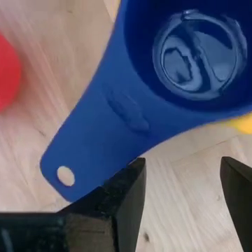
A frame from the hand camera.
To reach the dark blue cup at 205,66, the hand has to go right.
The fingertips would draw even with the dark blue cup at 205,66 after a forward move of 2.3 centimeters.
